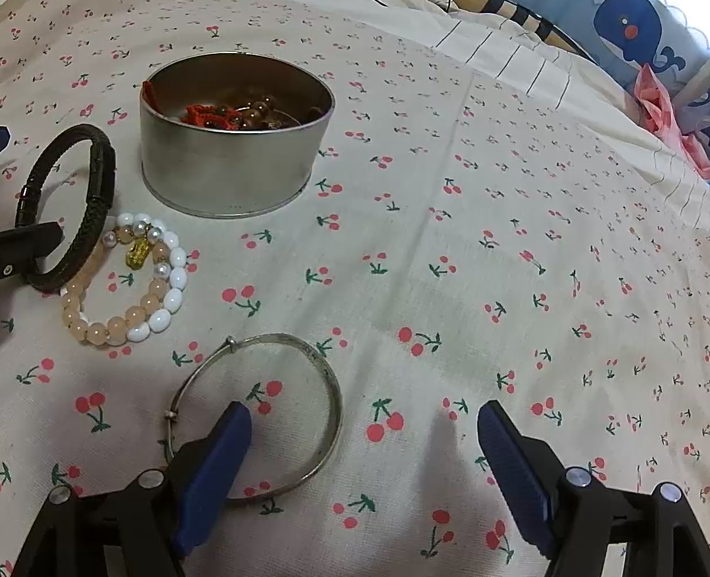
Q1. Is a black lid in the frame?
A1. No

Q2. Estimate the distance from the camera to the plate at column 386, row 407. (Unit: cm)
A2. Not in this picture

